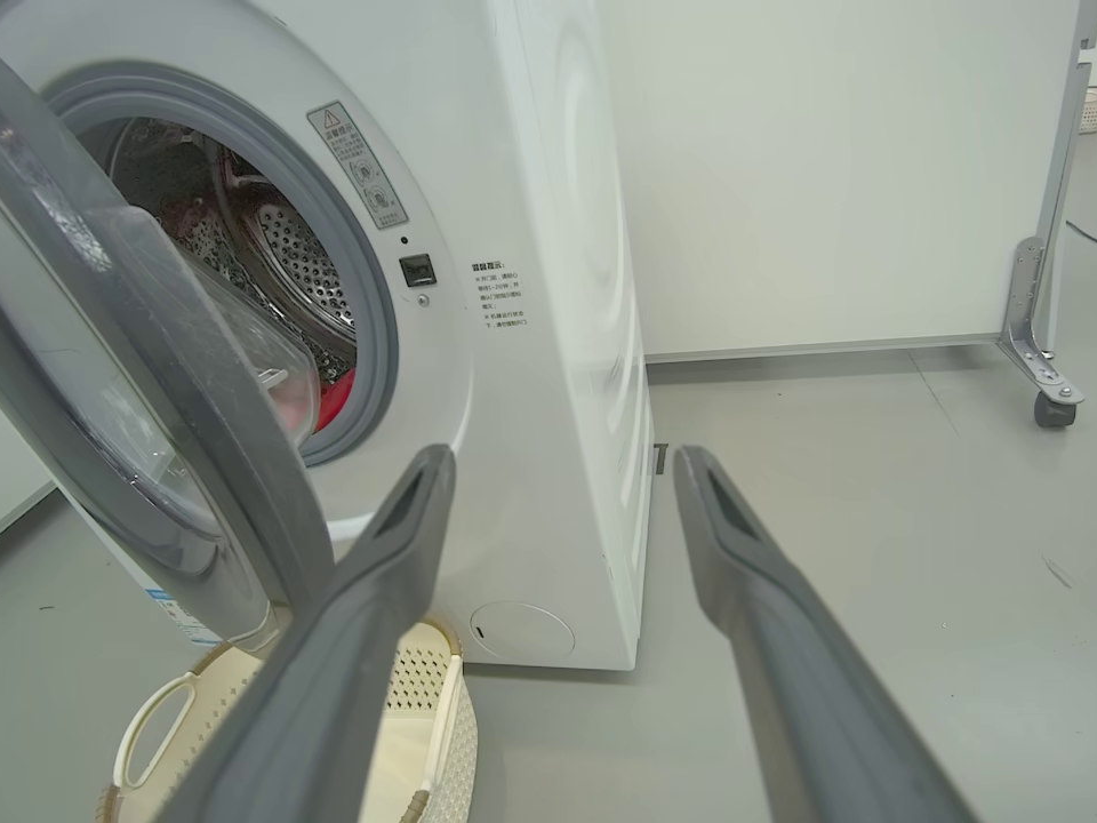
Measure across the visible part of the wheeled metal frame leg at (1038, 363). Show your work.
Physical size: about 25.8 cm
Opposite edges: (1014, 263), (1054, 426)
Size in the image = sqrt((1054 - 1014)^2 + (426 - 263)^2) = 168 px
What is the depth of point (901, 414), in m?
0.917
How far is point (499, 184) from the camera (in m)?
0.336
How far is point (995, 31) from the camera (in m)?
0.676
